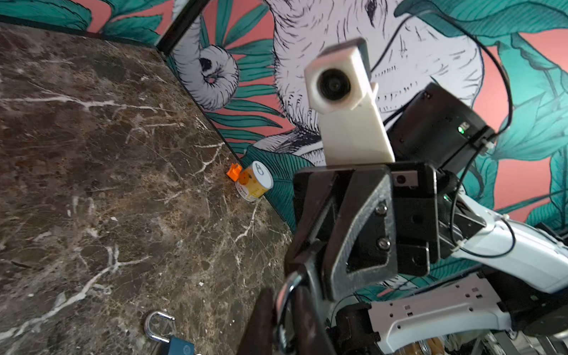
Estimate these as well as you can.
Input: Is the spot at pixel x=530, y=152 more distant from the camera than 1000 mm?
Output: nope
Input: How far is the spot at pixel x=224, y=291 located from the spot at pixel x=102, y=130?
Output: ~322 mm
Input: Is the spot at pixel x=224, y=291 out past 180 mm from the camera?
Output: yep
